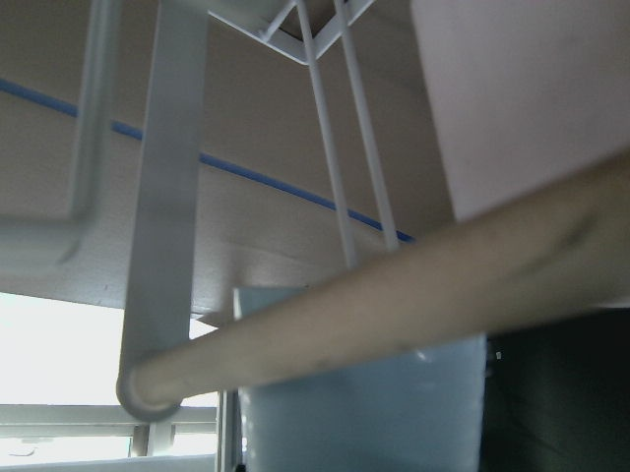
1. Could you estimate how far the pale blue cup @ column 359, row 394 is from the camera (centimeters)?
approximately 10.3 cm
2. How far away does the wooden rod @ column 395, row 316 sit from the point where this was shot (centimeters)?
approximately 6.1 cm
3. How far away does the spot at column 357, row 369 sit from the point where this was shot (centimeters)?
approximately 10.1 cm
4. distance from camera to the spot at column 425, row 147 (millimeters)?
approximately 318 mm
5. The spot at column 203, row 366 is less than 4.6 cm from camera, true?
no
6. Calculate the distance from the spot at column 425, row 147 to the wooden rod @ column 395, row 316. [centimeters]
approximately 27.6 cm
